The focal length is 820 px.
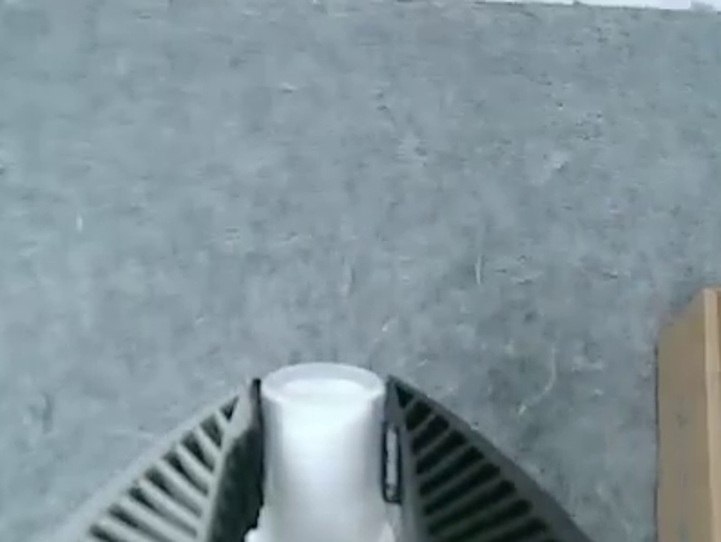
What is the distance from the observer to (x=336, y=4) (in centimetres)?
48.8

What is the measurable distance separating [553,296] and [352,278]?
0.308 ft

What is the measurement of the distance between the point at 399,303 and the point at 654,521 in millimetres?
141

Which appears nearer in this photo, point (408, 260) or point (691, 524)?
point (691, 524)

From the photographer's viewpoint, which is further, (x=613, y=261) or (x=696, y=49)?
(x=696, y=49)

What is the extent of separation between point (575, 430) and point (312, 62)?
0.813 feet

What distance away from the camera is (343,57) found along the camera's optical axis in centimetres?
46.5

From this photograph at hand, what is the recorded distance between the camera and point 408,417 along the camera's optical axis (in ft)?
0.42

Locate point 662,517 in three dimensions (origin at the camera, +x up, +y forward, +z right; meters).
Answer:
(-0.098, 0.320, 0.120)

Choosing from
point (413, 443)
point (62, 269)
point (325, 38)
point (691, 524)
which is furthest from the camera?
point (325, 38)

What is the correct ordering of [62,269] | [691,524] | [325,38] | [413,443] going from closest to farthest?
[413,443] → [691,524] → [62,269] → [325,38]

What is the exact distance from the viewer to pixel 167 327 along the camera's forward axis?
0.36m

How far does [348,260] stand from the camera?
38.7 cm

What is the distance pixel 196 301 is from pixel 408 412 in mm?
254

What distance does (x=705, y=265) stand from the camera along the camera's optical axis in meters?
0.39

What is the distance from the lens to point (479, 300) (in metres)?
0.38

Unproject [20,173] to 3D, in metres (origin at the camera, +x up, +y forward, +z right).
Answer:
(0.048, 0.408, -0.167)

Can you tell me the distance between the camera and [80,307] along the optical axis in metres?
0.37

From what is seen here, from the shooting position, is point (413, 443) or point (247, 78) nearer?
point (413, 443)

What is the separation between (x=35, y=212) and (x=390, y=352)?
18.3cm

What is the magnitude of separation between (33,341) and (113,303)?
37mm

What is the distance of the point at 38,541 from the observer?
30.6 cm

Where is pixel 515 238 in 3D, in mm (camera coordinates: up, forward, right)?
(16, 397, 75)
